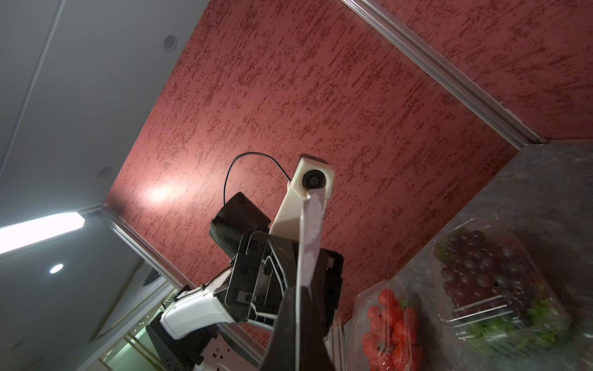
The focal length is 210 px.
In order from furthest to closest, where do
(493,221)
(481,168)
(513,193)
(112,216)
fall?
1. (112,216)
2. (481,168)
3. (513,193)
4. (493,221)

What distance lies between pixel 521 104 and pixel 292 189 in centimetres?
63.1

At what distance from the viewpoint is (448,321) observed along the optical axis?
1.117ft

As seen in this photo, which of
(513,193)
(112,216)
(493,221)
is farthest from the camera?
(112,216)

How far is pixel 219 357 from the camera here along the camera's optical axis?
41.3 cm

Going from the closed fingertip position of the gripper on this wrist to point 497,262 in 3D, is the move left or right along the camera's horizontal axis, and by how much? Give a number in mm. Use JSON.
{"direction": "right", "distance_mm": 321}

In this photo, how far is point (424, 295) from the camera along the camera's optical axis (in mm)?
497

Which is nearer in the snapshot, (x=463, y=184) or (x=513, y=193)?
(x=513, y=193)

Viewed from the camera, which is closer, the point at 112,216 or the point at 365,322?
the point at 365,322

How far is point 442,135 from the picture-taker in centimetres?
58.6

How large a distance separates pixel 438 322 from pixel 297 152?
51.1 centimetres

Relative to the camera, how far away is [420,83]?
576mm

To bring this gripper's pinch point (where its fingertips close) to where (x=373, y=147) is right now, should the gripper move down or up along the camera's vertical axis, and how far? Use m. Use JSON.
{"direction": "up", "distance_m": 0.146}

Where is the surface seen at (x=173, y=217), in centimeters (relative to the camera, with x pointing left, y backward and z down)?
(43.5, -75.9, 12.0)

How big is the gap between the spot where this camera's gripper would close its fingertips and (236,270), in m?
0.113

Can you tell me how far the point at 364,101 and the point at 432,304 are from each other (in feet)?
1.653

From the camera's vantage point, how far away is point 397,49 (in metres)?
0.573

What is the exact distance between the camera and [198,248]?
76.2cm

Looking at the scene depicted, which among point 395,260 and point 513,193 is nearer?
point 513,193

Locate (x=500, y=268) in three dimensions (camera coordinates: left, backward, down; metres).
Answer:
(-0.319, -0.320, 0.125)

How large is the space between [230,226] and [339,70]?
0.537m

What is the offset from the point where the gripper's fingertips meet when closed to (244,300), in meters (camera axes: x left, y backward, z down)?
(0.044, -0.093, 0.049)

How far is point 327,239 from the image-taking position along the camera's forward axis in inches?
26.75

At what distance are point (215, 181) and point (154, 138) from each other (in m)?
0.260

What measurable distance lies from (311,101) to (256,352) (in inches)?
32.72

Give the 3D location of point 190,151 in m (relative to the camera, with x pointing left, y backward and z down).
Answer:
(0.349, -0.712, -0.095)

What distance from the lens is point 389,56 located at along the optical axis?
578 millimetres
